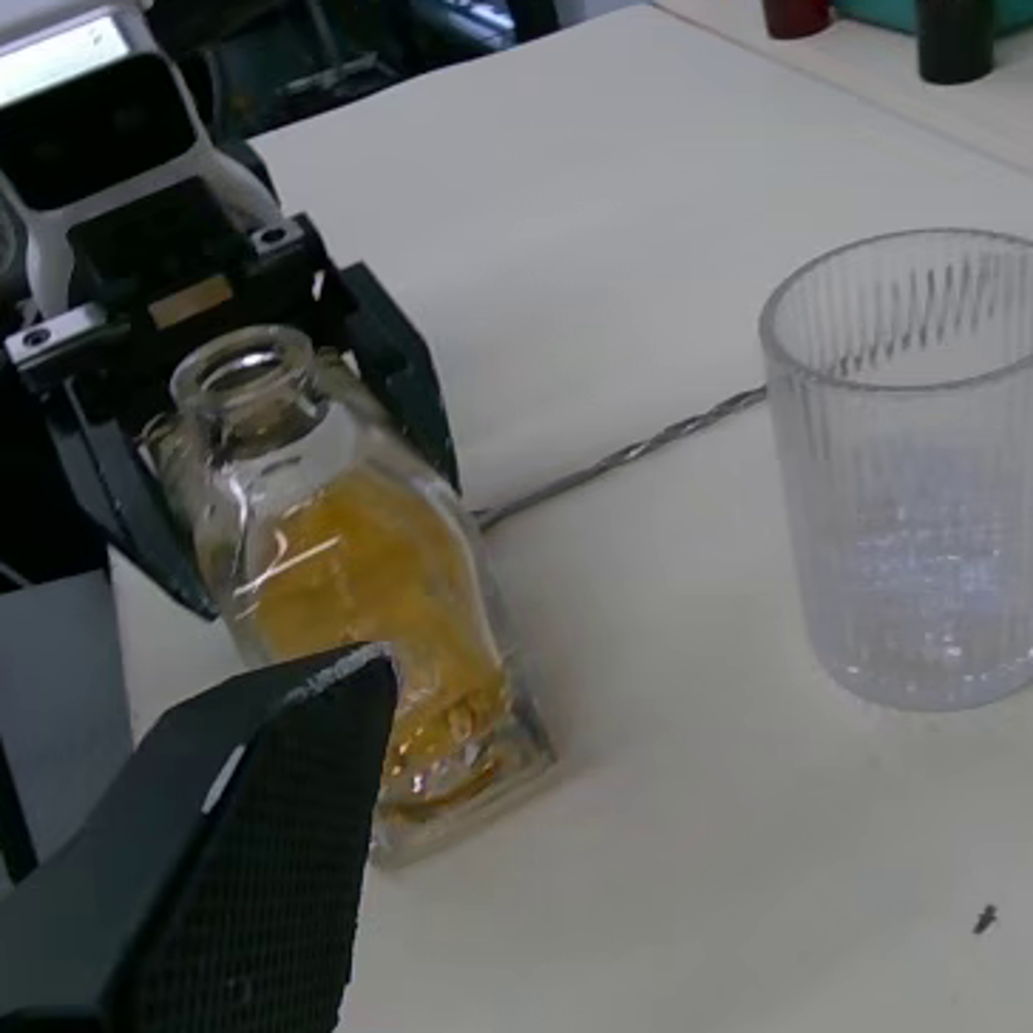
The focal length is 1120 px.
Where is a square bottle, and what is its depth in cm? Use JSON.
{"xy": [350, 580], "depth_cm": 22.5}
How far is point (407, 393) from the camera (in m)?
0.253
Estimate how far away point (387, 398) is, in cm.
25.3
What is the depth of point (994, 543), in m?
0.237
